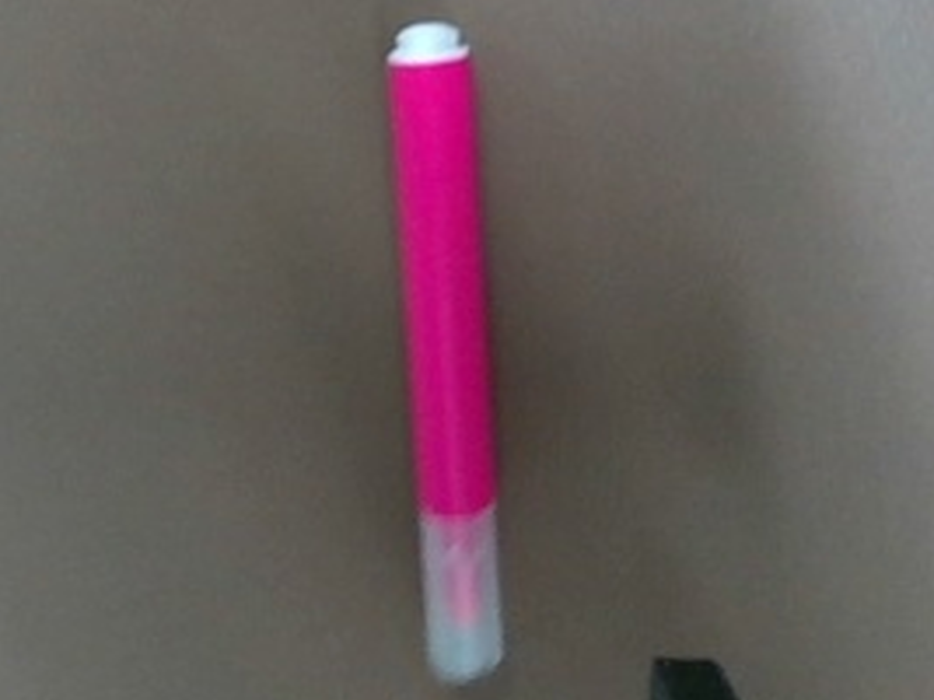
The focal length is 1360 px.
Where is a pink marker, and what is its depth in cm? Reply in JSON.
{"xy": [435, 89], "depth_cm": 24.9}
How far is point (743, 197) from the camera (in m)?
0.247
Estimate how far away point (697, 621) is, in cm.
26.5
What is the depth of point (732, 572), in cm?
26.1
